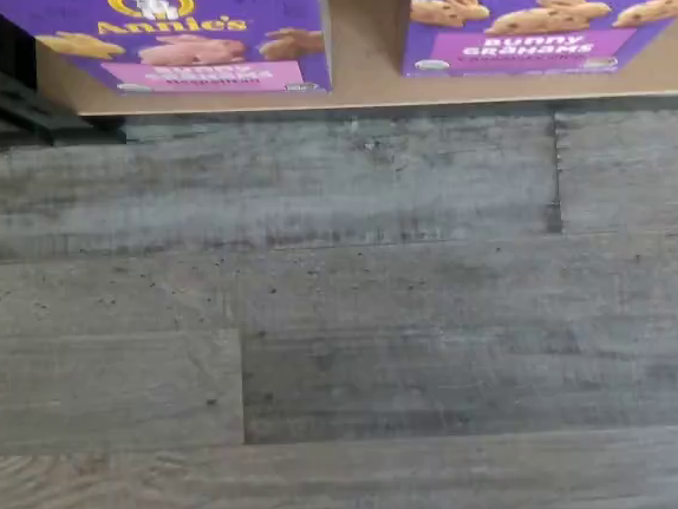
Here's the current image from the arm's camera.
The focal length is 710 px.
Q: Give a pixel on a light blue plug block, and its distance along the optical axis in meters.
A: I can't answer that: there isn't a light blue plug block in the photo.
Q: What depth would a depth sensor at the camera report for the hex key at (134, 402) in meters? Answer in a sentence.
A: I can't answer that: there isn't a hex key in the photo.
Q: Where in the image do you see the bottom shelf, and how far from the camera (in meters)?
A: (369, 82), 0.464 m
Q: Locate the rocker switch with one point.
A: I can't see the rocker switch here.
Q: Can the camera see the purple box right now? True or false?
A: True.
